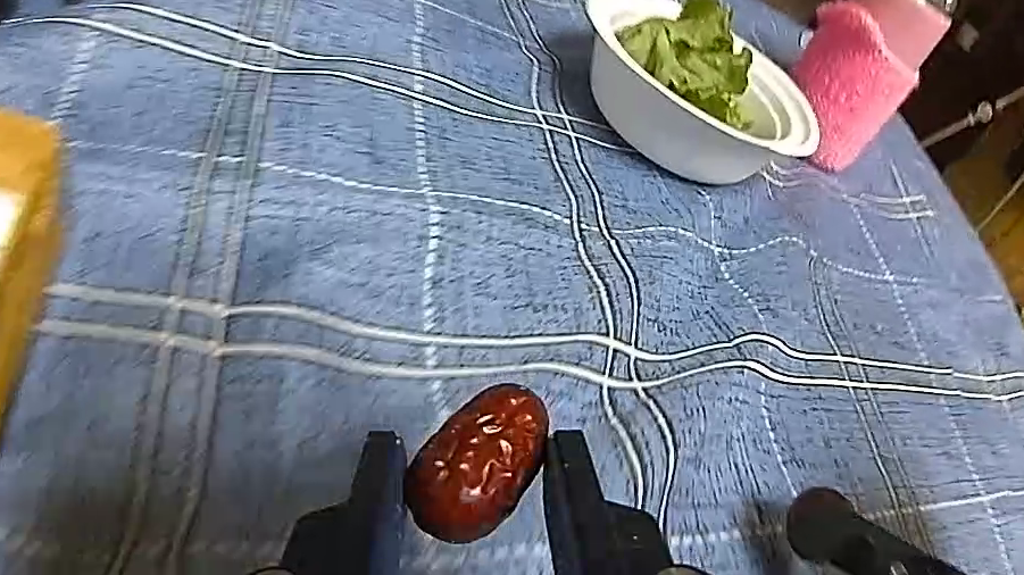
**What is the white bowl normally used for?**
Holding food.

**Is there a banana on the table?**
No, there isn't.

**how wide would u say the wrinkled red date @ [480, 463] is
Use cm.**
2.3 cm

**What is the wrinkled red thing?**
It looks like a dried red date.

